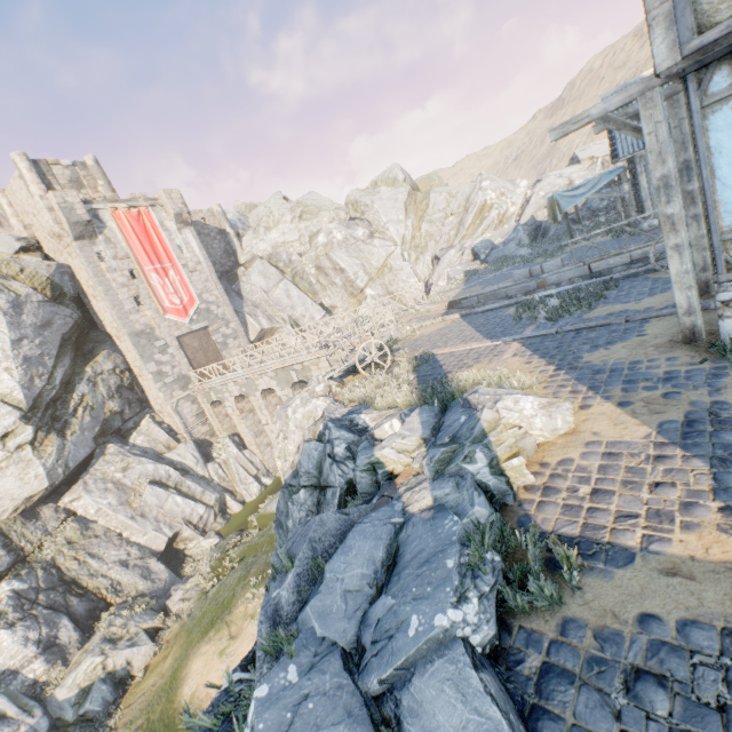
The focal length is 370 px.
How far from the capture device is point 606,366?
6.55m

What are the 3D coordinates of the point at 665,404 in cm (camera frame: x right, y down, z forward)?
(406, 52, 497)

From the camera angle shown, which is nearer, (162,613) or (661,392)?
(661,392)

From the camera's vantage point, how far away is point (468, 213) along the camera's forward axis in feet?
110

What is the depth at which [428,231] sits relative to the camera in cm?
3697

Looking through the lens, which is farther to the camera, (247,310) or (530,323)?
(247,310)

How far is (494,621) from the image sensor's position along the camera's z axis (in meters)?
2.98

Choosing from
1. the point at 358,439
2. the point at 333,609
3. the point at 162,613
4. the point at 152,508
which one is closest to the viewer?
the point at 333,609

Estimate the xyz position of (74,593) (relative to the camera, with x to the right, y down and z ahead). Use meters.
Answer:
(-14.05, 10.96, 17.67)

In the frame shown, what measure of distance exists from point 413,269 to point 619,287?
26396 millimetres

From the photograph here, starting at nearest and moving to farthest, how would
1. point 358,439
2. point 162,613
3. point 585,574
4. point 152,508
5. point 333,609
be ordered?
point 585,574, point 333,609, point 358,439, point 162,613, point 152,508

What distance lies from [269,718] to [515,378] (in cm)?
625

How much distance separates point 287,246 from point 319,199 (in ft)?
27.3

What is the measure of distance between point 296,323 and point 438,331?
23.8 m

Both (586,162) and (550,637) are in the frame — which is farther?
(586,162)

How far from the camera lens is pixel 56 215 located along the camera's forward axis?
75.3 feet

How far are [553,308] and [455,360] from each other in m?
3.25

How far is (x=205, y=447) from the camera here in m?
27.6

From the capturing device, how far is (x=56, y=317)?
896 inches

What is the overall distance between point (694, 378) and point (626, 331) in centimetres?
262

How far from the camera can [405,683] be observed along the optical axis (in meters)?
2.74

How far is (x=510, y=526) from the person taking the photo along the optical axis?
4.05 metres

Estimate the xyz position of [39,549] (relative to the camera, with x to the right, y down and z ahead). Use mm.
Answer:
(-16505, 9279, 18500)
